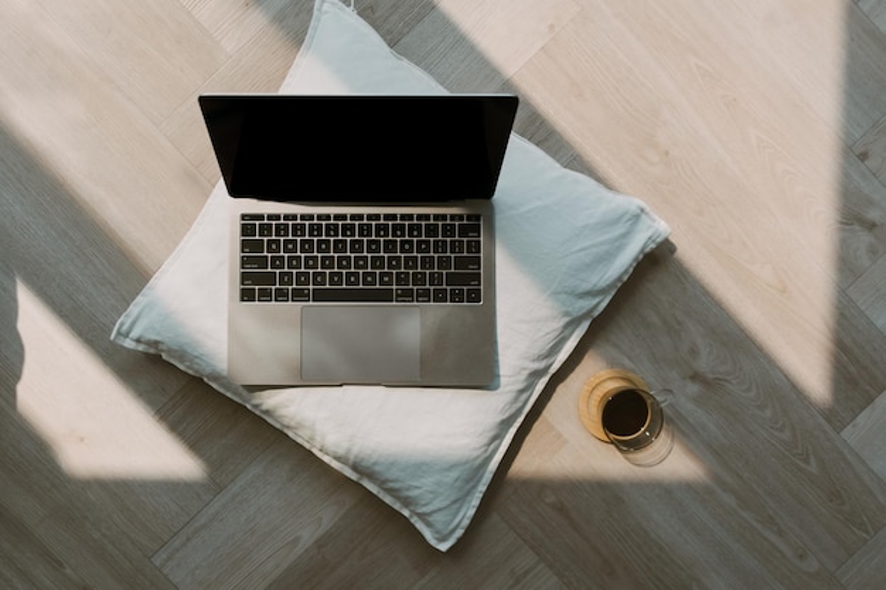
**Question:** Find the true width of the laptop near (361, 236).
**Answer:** 0.29 m

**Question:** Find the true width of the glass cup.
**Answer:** 0.09 m

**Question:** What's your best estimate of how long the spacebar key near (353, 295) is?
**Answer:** 0.09 m

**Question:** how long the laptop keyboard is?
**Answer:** 0.27 m

